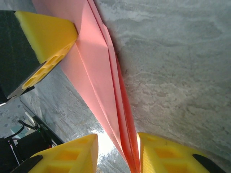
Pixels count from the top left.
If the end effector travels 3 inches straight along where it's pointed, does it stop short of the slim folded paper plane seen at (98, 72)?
No.
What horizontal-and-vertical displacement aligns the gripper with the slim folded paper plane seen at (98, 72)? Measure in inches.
Shift it 0.6 inches left and 1.4 inches up.
